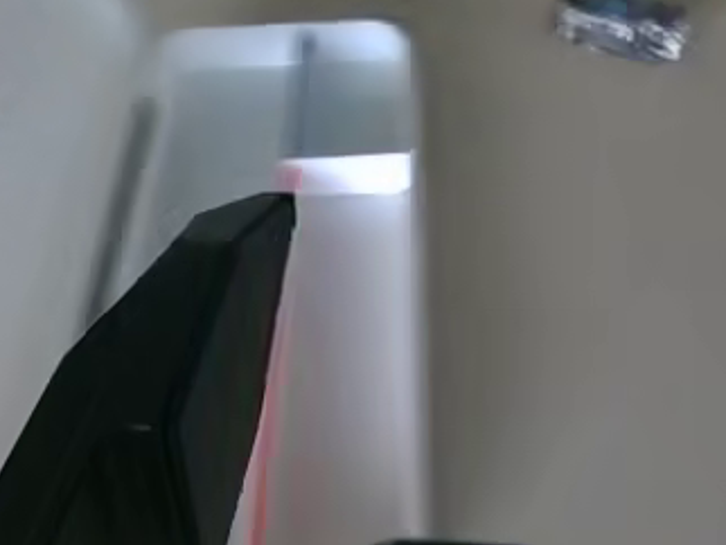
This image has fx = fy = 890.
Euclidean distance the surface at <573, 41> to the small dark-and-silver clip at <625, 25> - 19 mm
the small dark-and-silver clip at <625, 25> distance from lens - 283 mm
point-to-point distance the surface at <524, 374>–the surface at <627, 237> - 52 mm
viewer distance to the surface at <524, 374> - 223 mm
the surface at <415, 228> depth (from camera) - 255 mm
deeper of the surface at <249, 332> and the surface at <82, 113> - the surface at <82, 113>
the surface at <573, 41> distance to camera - 294 mm
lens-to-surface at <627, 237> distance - 242 mm
